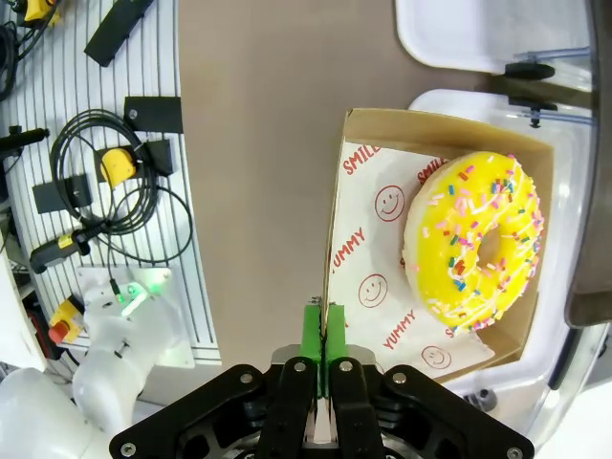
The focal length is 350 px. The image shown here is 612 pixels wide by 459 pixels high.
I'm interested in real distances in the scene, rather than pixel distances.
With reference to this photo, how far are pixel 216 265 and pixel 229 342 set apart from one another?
0.126m

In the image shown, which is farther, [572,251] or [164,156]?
[164,156]

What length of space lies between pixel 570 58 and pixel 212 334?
0.767 metres

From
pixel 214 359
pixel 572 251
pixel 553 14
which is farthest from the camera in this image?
pixel 214 359

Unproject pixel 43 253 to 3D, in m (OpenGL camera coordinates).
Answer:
(-0.535, -0.036, -0.561)

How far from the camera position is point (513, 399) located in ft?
1.742

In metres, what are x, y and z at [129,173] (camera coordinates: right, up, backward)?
(-0.292, 0.103, -0.514)

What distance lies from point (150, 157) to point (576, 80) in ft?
2.112

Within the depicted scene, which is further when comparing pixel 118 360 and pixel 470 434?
pixel 118 360

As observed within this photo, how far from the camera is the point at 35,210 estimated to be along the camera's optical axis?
572 mm

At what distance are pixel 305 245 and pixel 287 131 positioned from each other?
0.140 metres

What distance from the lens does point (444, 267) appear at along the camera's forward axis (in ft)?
0.487

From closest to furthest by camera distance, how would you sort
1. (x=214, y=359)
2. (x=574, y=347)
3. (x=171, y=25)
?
(x=574, y=347) → (x=171, y=25) → (x=214, y=359)

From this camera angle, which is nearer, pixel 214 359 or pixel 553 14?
pixel 553 14

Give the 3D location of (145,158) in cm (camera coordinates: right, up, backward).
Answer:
(-26.3, 12.7, -51.6)

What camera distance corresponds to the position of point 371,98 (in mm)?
366

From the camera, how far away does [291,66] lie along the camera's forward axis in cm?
35.6

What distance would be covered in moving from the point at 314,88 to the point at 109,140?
383 mm

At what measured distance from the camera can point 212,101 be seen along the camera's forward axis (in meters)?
0.371

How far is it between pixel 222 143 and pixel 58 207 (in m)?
0.423

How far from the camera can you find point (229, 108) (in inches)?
14.73

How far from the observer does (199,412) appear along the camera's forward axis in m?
0.083

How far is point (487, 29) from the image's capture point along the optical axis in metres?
0.322
